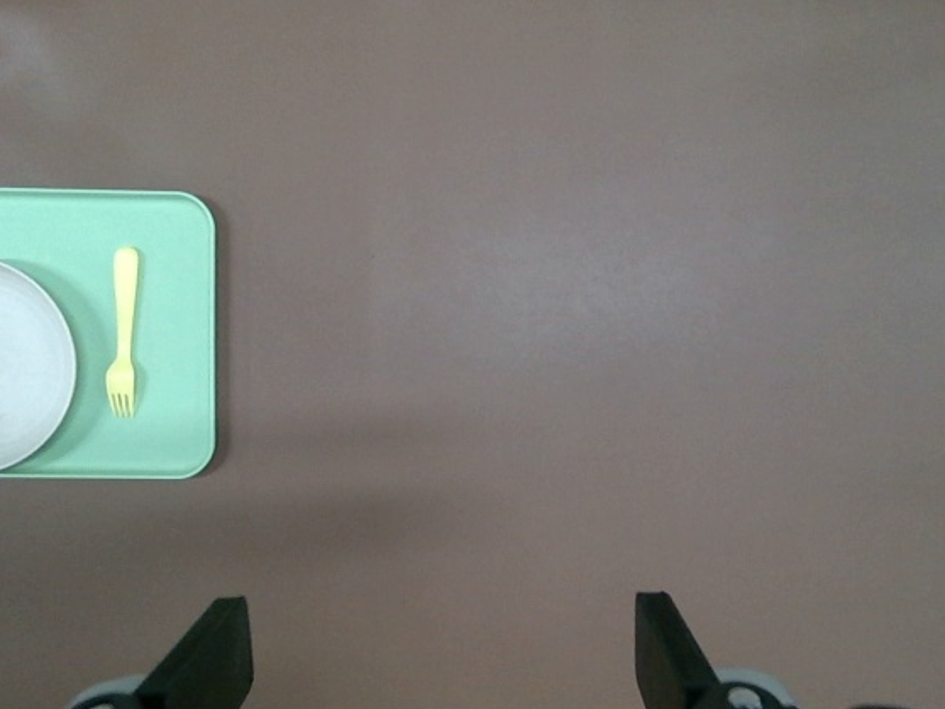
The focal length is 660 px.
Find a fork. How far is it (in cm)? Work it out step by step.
Location: (121, 332)
Opposite edges: (119, 417), (125, 247)
Size in the image = sqrt((125 - 119)**2 + (417 - 247)**2) = 170 px
Actual size ~ 15.7 cm
Distance = focal length * actual size / size in the image = 660 * 15.7 / 170 = 61.0 cm
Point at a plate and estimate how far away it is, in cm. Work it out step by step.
Location: (0, 366)
Opposite edges: (9, 266), (9, 466)
Size in the image = 466 - 266 = 200 px
Actual size ~ 18.3 cm
Distance = focal length * actual size / size in the image = 660 * 18.3 / 200 = 60.4 cm
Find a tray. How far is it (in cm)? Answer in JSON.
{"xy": [170, 230], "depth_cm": 60.2}
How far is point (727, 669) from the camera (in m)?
0.614
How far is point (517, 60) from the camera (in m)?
0.609
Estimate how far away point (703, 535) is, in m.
0.632
